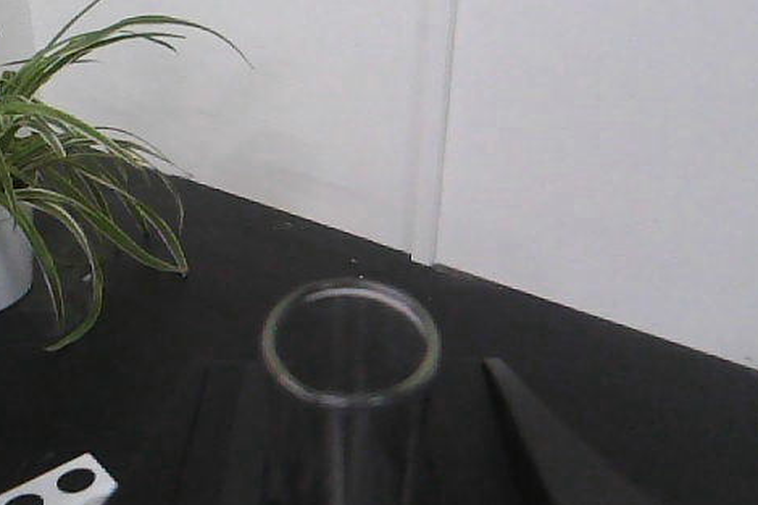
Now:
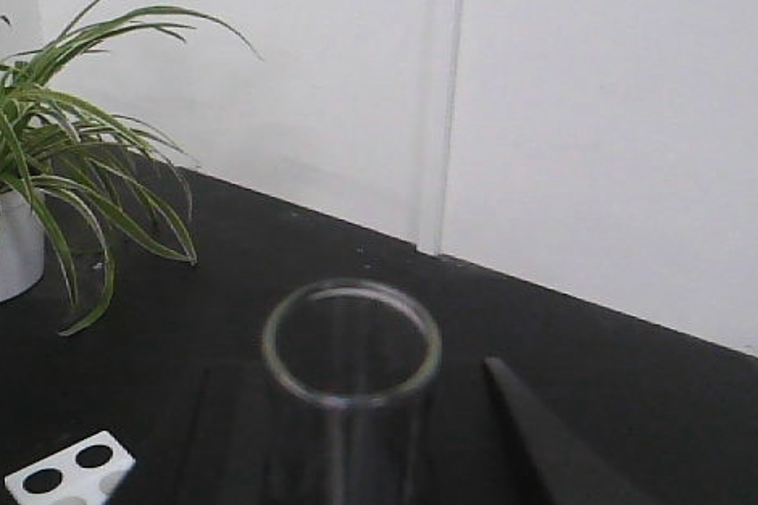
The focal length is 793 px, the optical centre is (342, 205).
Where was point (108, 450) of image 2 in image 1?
[91, 474]
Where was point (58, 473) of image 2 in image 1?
[39, 499]
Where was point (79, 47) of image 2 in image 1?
[68, 57]
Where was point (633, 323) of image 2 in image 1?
[631, 335]
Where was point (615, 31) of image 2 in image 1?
[610, 38]
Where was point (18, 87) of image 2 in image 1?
[3, 100]
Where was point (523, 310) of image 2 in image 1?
[519, 322]
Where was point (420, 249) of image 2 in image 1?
[415, 259]
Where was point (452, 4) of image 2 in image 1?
[445, 11]
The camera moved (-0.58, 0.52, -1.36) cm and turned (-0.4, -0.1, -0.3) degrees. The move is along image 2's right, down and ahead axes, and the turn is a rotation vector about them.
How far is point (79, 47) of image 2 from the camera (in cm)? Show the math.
In image 1: (68, 57)
Lens distortion: small
Corrected for the turn = (68, 57) rotated by (0.4, 0.1, 0.3) degrees = (70, 50)
Parallax in x = 70 - 79 = -9 px, too small to triangulate
Estimated depth ≈ 81.7 cm
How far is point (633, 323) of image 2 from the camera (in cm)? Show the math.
In image 1: (631, 335)
Lens distortion: small
Corrected for the turn = (631, 335) rotated by (0.4, 0.1, 0.3) degrees = (632, 331)
Parallax in y = 331 - 323 = 8 px, too small to triangulate
Estimated depth ≈ 83.3 cm
